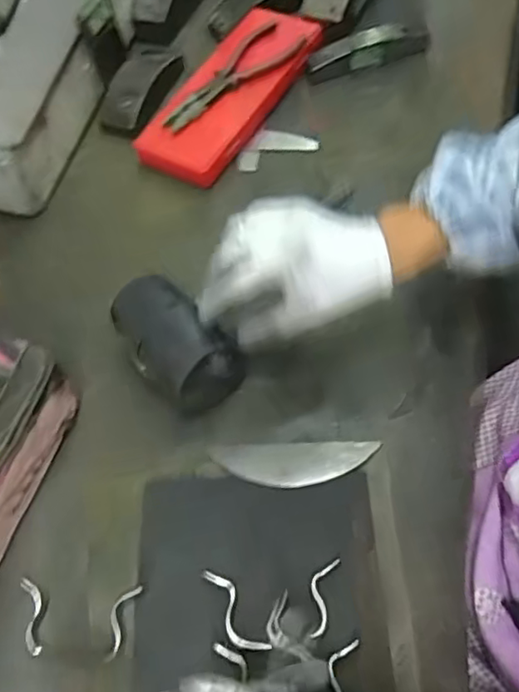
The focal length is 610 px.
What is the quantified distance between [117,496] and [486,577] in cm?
28.6

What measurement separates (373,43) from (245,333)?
1.445ft

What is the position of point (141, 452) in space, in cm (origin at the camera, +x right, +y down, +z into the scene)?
(-10.1, 9.1, 51.3)

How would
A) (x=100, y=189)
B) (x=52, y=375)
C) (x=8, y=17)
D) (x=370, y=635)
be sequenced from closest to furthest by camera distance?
(x=370, y=635) → (x=52, y=375) → (x=8, y=17) → (x=100, y=189)

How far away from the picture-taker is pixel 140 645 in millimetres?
432

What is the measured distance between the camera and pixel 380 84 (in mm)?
705

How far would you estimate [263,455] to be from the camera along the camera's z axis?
50.2 cm

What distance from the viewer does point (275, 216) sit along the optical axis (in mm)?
458

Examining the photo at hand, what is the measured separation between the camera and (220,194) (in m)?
0.65

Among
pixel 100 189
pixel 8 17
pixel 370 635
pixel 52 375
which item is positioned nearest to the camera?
pixel 370 635

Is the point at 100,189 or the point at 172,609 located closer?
the point at 172,609

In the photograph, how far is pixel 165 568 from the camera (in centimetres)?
44.9

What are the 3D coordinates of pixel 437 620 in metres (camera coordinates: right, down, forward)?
(0.128, 0.197, 0.442)

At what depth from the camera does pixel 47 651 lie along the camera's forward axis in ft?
1.43

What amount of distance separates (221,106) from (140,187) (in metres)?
0.13

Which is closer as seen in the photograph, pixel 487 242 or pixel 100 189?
pixel 487 242

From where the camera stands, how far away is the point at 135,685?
1.381 feet

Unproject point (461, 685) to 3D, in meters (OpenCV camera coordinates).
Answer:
(0.140, 0.237, 0.430)

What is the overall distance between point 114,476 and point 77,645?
12.9 cm

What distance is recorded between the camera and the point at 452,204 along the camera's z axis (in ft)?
1.41

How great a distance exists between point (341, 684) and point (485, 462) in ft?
0.67

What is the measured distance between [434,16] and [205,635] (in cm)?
81.3
